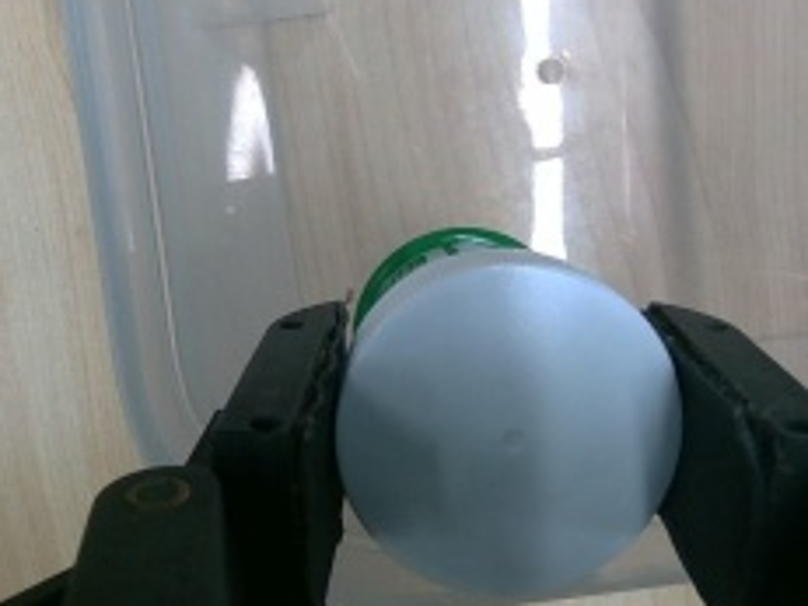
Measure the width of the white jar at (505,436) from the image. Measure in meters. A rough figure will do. Roughly 0.04m.
